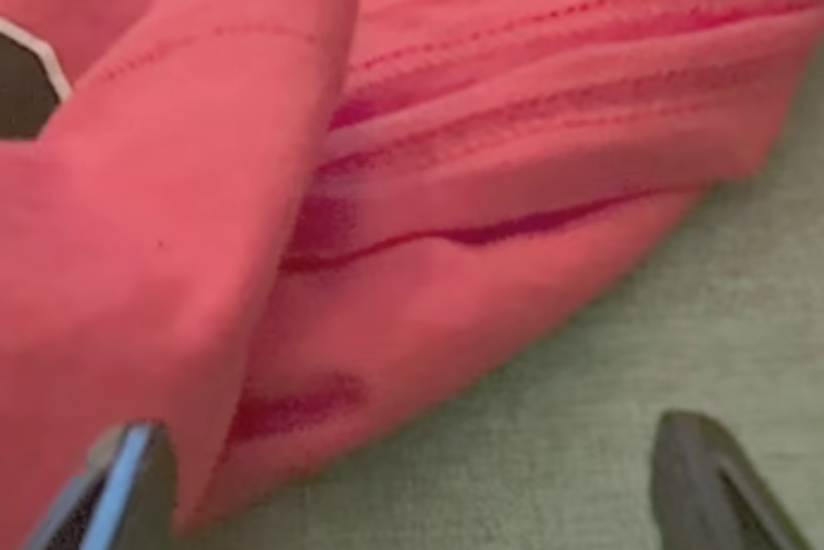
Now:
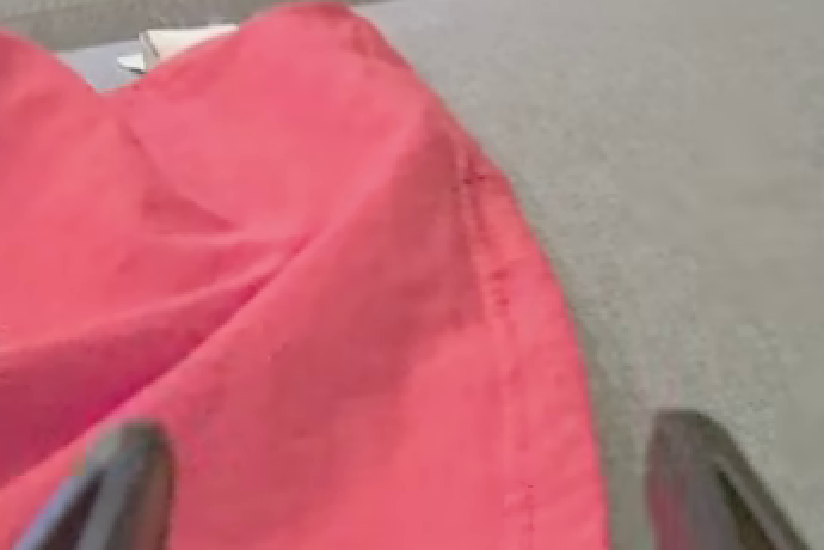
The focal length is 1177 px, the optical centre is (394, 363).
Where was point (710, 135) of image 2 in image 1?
out of view
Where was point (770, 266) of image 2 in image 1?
out of view
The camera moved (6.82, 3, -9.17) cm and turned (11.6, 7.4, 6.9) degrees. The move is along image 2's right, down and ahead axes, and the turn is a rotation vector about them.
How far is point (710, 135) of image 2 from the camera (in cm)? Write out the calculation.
Same point in image 1: out of view, so can't triangulate
Depth by eye ≈ 31.7 cm
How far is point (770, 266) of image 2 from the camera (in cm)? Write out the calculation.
Same point in image 1: out of view, so can't triangulate
Depth by eye ≈ 26.7 cm
